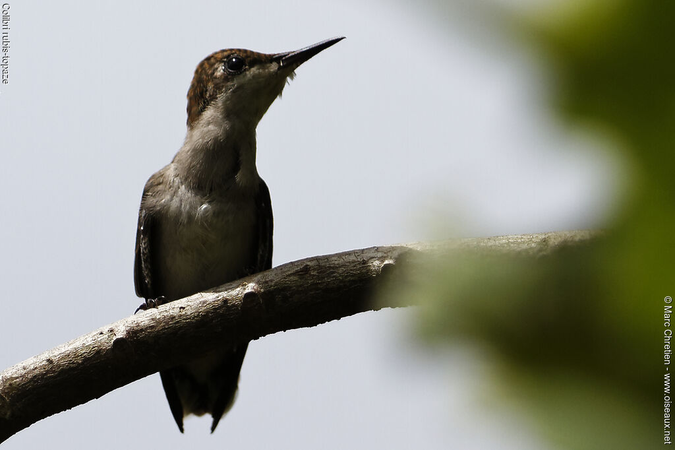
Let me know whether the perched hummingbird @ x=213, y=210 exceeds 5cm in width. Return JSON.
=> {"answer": false}
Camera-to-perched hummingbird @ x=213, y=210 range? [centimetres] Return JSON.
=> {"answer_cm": 19.1}
